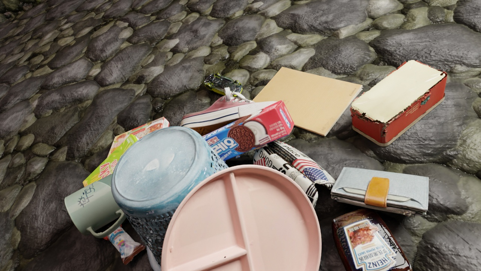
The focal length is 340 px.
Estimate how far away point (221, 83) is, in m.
0.847
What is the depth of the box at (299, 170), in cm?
61.7
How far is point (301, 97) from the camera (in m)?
0.755
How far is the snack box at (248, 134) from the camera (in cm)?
65.7
